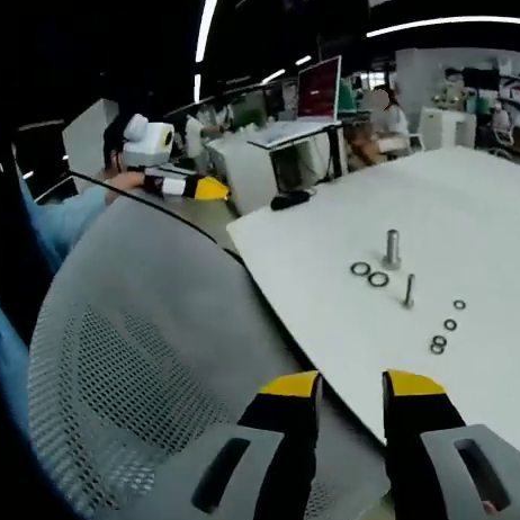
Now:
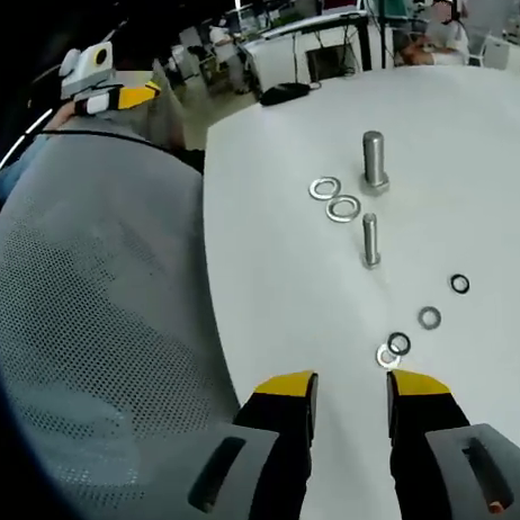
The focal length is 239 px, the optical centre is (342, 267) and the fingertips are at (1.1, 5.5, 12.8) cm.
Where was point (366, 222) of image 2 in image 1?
[411, 278]
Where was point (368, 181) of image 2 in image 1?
[390, 261]
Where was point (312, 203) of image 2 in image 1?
[354, 278]
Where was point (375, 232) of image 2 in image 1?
[413, 285]
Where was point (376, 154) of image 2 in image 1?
[395, 244]
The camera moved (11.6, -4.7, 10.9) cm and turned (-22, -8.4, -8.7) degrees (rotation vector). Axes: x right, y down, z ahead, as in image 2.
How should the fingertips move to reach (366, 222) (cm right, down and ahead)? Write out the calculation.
Match in image 1: (411, 278)
Lens distortion: small
With the camera's turn undone = (411, 278) rotated by (22, 8.4, 8.7) degrees = (461, 196)
Shift in x = 461 - 366 = 95 px
Pixels from centre = 461 - 342 = 119 px
Depth = (focal length × move right - pixels from centre × move ahead) / shift = (239 × 11.6 - 119 × 10.9) / 95 = (2772.4 - 1297.1) / 95 = 1475.3 / 95 = 15.5 cm
Right of the camera = (x - centre x) × depth / focal length = (366 - 342) × 15.5 / 239 = 1.6 cm
Down from the camera = (y - centre y) × depth / focal length = (222 - 267) × 15.5 / 239 = -2.9 cm
Offset = (right, down, depth) - fingertips = (1.6, -2.9, 15.5) - (1.1, 5.5, 12.8) = (0.5, -8.4, 2.7) cm
If I closed now, would that point be between the fingertips? no
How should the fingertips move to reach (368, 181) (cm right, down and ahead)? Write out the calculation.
Match in image 1: (390, 261)
Lens distortion: small
With the camera's turn undone = (390, 261) rotated by (22, 8.4, 8.7) degrees = (442, 173)
Shift in x = 442 - 368 = 74 px
Pixels from centre = 442 - 342 = 100 px
Depth = (focal length × move right - pixels from centre × move ahead) / shift = (239 × 11.6 - 100 × 10.9) / 74 = (2772.4 - 1090) / 74 = 1682.4 / 74 = 22.7 cm
Right of the camera ≈ 2.6 cm
Down from the camera ≈ -8.6 cm
Offset = (right, down, depth) - fingertips = (2.6, -8.6, 22.7) - (1.1, 5.5, 12.8) = (1.5, -14.1, 9.9) cm
If I closed now, would that point be between the fingertips? no
